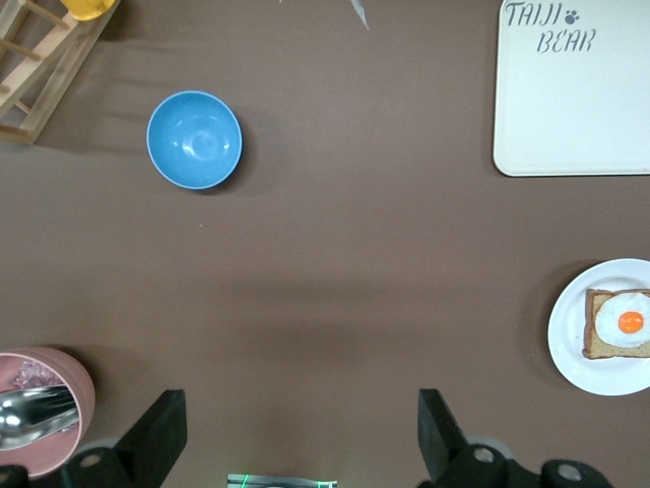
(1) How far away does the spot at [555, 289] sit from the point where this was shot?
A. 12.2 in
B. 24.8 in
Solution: B.
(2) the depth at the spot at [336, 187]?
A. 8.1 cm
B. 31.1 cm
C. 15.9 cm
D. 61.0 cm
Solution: D.
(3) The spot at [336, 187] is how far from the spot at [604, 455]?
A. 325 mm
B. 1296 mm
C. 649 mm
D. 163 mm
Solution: C.
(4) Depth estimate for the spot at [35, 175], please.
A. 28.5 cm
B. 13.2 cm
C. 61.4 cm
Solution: C.
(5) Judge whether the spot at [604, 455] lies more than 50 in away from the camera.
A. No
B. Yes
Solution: A.
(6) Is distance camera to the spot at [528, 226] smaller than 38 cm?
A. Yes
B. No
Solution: B.
